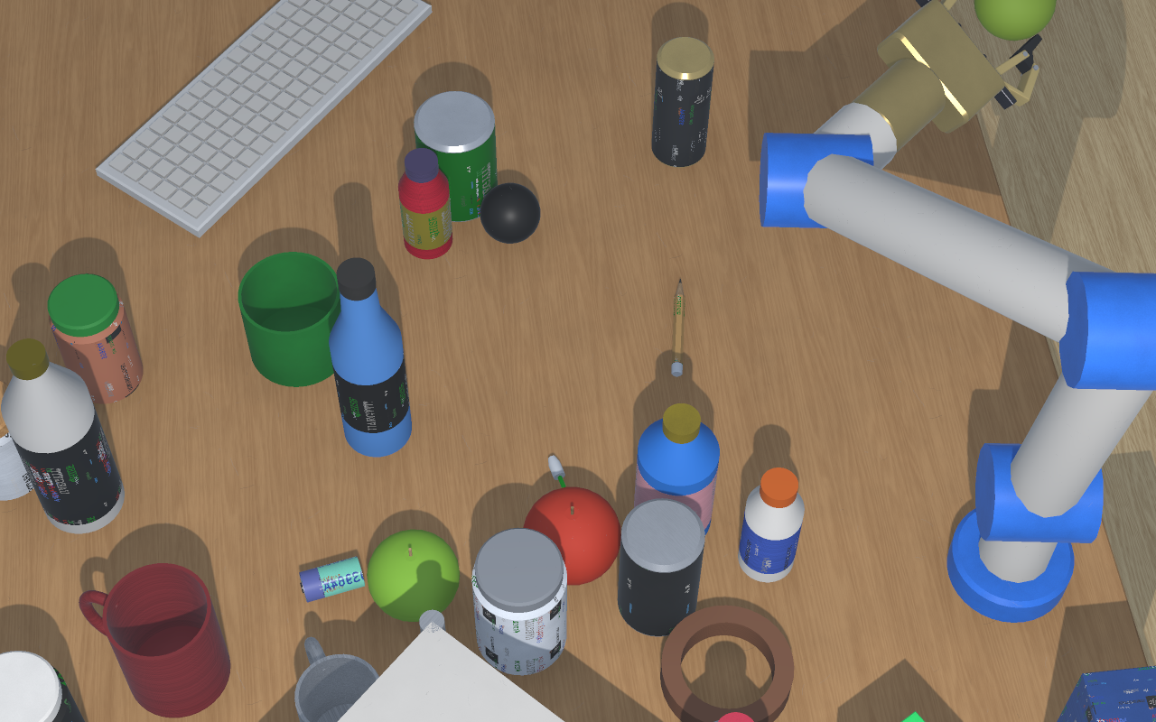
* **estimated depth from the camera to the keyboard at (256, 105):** 1.9 m
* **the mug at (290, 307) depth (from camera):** 1.8 m
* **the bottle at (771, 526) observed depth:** 1.6 m
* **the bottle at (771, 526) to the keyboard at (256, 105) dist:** 0.7 m
